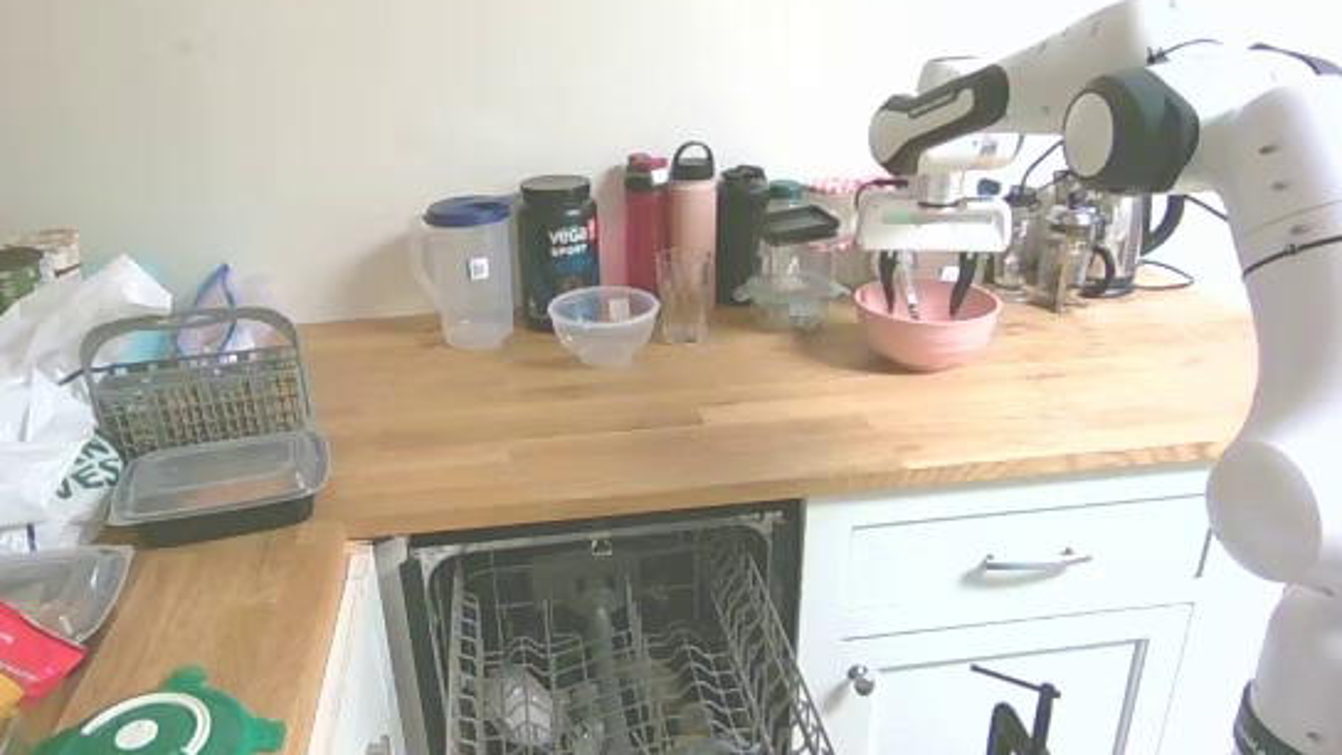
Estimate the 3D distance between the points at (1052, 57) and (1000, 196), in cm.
35.3
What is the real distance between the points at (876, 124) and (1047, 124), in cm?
23.5
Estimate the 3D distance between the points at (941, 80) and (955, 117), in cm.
20.5
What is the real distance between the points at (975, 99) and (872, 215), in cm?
31.5
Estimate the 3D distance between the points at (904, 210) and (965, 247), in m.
0.099
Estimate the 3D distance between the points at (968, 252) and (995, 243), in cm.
3.6
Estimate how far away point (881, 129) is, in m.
1.163
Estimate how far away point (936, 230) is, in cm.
131.0
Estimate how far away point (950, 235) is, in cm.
131.0
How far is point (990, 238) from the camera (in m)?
1.303
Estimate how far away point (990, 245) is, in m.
1.307
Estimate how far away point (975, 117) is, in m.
1.012
